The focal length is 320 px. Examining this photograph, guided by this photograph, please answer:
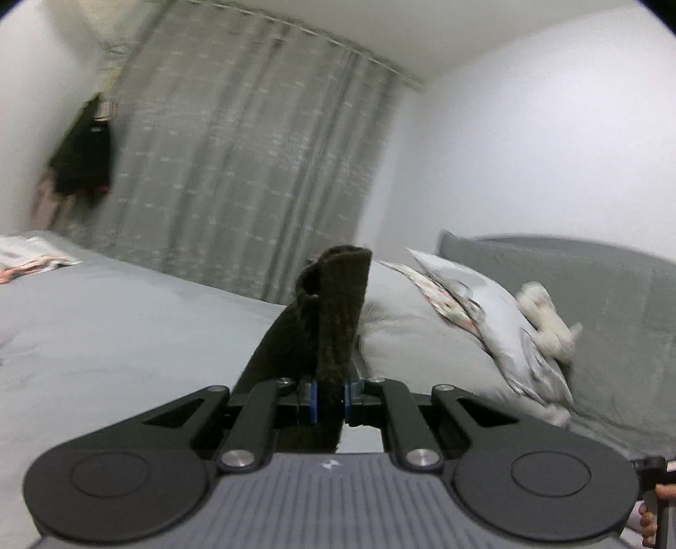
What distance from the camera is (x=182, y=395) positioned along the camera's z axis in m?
0.46

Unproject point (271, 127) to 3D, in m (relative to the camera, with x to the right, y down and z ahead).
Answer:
(-0.461, -1.238, 2.109)

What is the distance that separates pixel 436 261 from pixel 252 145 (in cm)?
173.6

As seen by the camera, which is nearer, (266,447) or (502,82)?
(266,447)

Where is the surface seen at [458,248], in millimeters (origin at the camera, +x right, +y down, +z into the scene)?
(671, -233, 1570)

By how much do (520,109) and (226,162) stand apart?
77.63 inches

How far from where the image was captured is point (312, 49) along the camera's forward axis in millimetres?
2051

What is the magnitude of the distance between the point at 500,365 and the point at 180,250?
6.924 feet

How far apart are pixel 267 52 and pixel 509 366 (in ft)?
8.71

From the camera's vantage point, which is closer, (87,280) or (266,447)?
(266,447)

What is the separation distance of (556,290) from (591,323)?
0.697ft

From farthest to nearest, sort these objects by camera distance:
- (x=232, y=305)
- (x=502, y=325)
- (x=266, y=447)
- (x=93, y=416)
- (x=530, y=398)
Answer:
(x=232, y=305)
(x=502, y=325)
(x=530, y=398)
(x=93, y=416)
(x=266, y=447)

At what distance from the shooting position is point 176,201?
2.00 meters

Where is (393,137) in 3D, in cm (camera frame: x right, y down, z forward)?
(53.8, -135.2, 248.8)

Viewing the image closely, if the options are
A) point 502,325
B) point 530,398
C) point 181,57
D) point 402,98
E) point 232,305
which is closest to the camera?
point 530,398

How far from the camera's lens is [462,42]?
1657 millimetres

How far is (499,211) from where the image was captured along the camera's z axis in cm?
141.5

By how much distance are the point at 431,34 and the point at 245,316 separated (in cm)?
239.7

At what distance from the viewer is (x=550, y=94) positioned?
1.10m

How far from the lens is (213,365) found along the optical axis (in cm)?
61.1

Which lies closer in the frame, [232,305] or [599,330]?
[599,330]

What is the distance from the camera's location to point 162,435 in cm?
6.2

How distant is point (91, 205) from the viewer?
180.5 cm
